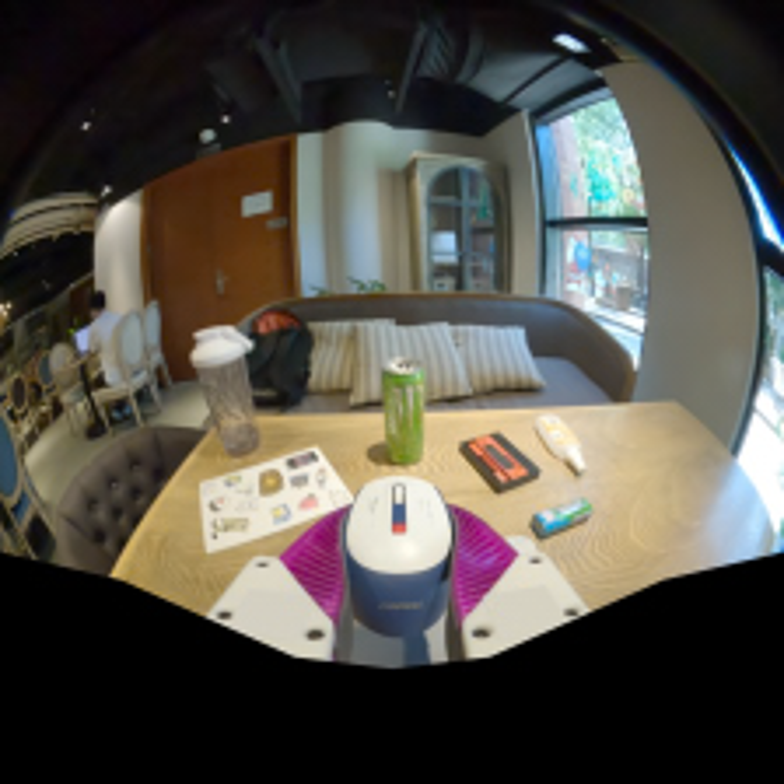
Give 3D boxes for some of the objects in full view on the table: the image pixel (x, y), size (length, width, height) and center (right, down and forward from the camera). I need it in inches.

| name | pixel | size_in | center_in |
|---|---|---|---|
| green blue battery pack | [547, 523] | [3.3, 1.1, 0.8] | [8.4, 6.3, 12.4] |

